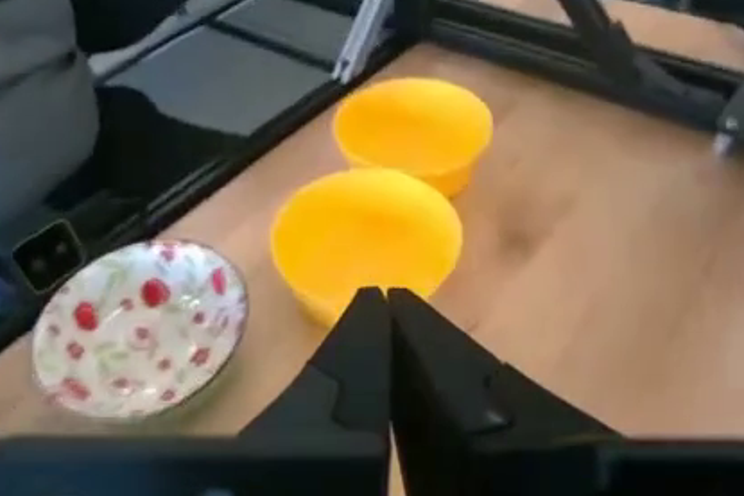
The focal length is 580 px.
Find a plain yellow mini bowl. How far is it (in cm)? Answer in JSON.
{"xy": [415, 122], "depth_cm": 50.1}
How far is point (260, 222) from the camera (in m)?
0.46
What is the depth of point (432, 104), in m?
0.50
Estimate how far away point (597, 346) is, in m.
0.36
